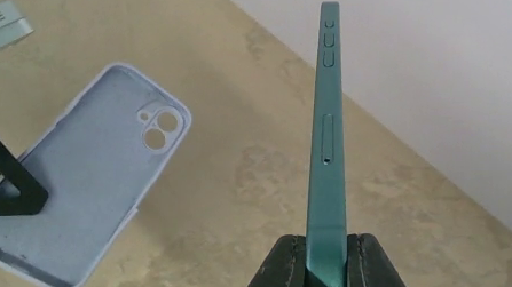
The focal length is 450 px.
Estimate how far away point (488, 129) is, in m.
0.521
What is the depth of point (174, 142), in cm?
34.6
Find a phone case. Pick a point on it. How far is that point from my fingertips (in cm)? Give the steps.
Where the fingertips would meet: pixel (327, 259), depth ≈ 9.6 cm
Phone case: pixel (103, 152), depth ≈ 32.1 cm
Ahead = object depth - fingertip depth = 32.1 - 9.6 = 22.5 cm
Right of the fingertips ≈ -16.0 cm
Down from the fingertips ≈ 0.2 cm
Distance = sqrt(ahead^2 + right^2 + down^2) = sqrt(22.5^2 + (-16.0)^2 + 0.2^2) = 27.6 cm
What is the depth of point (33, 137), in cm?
46.7
